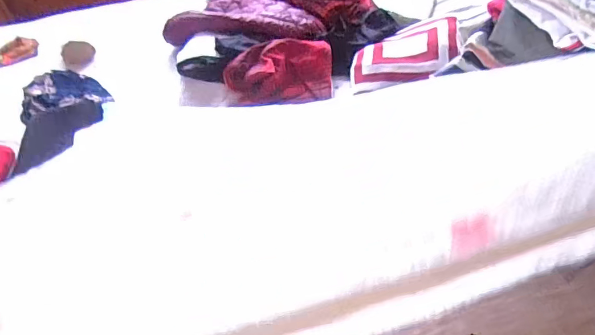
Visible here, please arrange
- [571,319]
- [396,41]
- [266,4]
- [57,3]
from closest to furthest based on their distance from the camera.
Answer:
[571,319] < [396,41] < [266,4] < [57,3]

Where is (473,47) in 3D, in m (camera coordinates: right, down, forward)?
(0.277, -0.190, 0.679)

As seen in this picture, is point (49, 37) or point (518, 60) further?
point (49, 37)

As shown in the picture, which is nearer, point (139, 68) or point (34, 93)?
point (34, 93)

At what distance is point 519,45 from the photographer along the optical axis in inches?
24.51

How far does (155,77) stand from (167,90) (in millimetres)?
109

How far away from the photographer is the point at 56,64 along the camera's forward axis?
122.3cm

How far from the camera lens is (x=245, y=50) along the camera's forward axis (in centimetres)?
98.1

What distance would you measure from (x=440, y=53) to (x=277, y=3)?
0.465 metres

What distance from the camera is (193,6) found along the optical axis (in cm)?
152.7

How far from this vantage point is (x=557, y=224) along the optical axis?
0.171 metres

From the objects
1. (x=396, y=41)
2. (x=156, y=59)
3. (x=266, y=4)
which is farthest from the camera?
(x=156, y=59)

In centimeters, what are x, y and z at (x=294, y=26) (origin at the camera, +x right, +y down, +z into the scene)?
(-0.6, -34.9, 106.5)

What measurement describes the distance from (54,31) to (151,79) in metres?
0.432

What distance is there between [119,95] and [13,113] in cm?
26.7

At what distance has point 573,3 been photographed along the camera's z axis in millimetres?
521

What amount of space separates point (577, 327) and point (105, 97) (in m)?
1.029

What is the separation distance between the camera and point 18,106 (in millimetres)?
1087

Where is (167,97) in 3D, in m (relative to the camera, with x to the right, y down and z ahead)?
(-0.321, -0.172, 1.063)

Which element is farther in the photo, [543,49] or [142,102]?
[142,102]

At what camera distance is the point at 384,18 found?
3.510 ft

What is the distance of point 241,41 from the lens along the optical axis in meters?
1.010

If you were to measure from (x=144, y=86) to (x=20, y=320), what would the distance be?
87.9 cm
